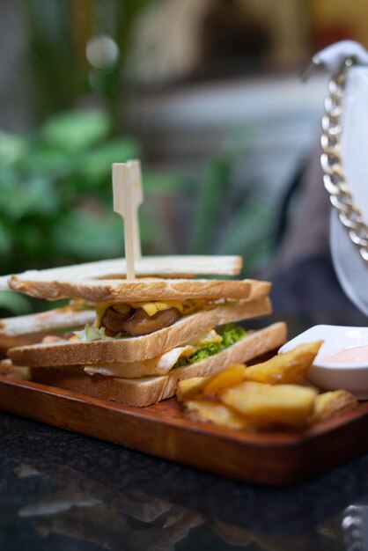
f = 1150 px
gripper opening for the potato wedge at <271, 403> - 0.016 meters
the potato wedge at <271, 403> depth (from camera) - 0.479 meters
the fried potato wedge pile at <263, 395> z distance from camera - 0.484 meters
